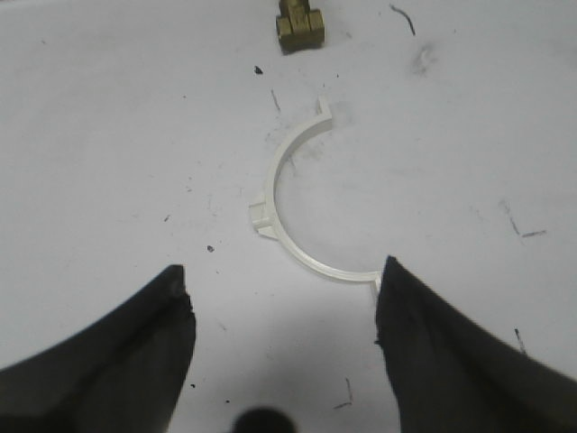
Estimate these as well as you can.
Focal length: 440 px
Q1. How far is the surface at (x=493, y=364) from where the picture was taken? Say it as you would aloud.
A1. seven centimetres

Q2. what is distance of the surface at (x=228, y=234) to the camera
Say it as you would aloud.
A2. thirty-one centimetres

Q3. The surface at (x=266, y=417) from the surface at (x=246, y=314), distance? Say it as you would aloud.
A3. six centimetres

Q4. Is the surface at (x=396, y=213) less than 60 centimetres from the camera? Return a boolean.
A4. true

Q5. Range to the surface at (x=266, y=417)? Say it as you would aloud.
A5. twenty-seven centimetres

